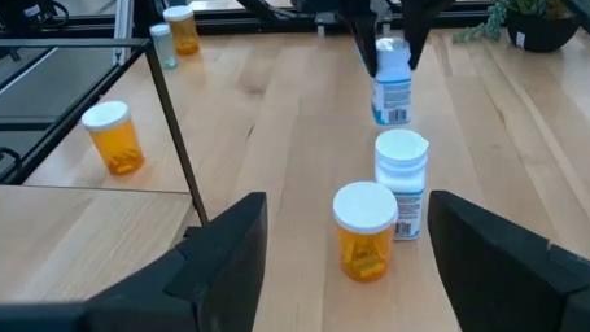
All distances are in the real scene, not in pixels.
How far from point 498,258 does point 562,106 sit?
1.606 feet

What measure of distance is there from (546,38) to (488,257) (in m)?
0.61

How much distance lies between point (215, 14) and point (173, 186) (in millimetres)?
435

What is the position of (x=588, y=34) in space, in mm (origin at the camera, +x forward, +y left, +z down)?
(603, -451, -202)

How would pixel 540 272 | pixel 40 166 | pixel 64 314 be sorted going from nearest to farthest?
pixel 64 314 → pixel 540 272 → pixel 40 166

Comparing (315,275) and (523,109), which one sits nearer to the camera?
(315,275)

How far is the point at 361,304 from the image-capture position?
309 millimetres

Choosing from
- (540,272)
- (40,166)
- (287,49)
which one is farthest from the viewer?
(287,49)

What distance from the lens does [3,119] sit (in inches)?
87.86

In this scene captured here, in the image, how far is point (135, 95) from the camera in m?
0.59

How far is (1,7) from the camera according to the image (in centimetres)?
73.7

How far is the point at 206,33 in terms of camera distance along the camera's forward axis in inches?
29.08

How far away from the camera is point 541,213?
0.35 meters

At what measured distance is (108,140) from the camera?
1.396 feet

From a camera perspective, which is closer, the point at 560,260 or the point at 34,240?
the point at 560,260

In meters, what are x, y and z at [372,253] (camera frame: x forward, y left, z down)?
(0.303, -0.056, 0.063)

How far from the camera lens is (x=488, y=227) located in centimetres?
8.1

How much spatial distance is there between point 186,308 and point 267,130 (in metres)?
0.44

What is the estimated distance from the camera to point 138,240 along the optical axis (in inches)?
12.57

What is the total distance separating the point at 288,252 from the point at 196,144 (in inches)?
7.69

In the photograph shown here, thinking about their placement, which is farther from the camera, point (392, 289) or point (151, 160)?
point (151, 160)

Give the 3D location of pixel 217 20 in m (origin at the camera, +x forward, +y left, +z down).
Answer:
(0.742, 0.138, -0.261)
